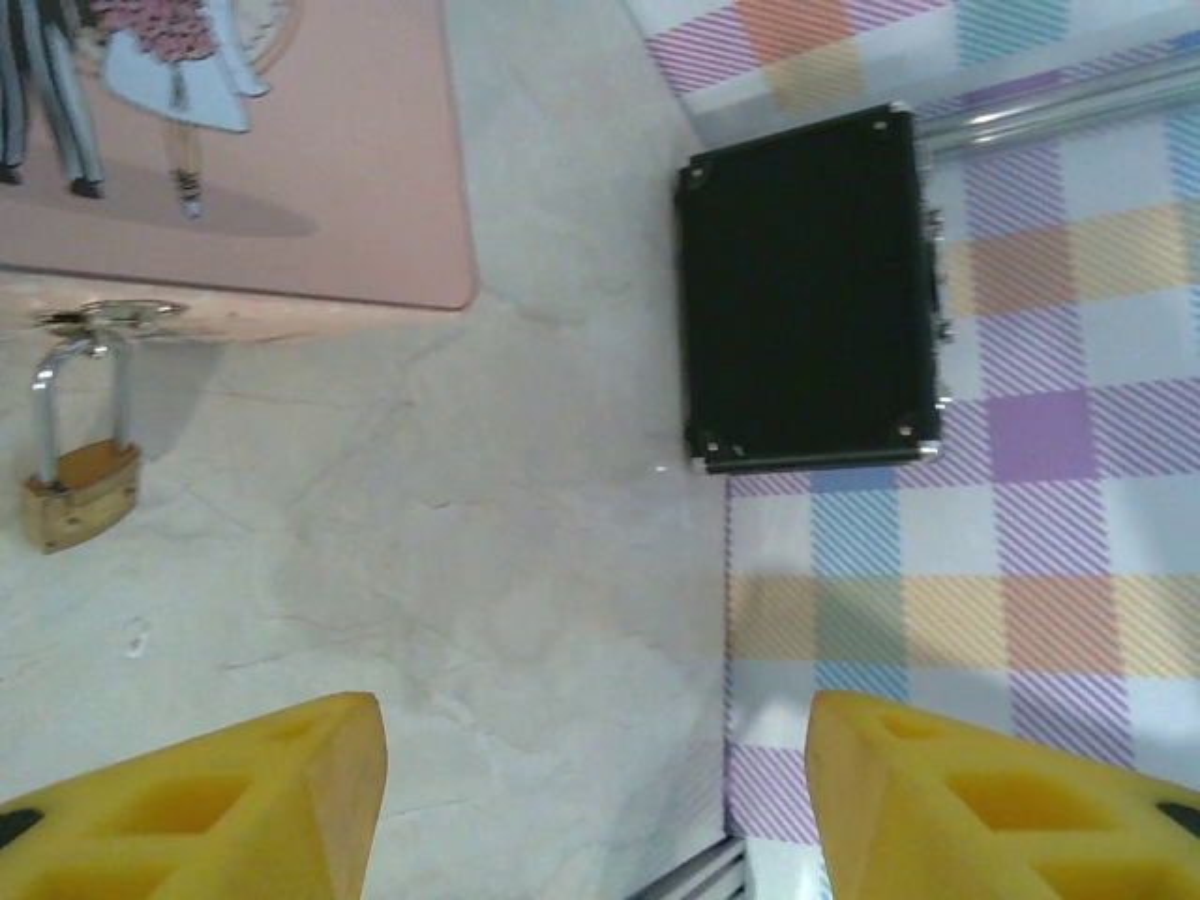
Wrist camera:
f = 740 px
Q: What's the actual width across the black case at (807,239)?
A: Around 212mm across.
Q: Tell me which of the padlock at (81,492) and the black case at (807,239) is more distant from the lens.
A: The black case is the farther one.
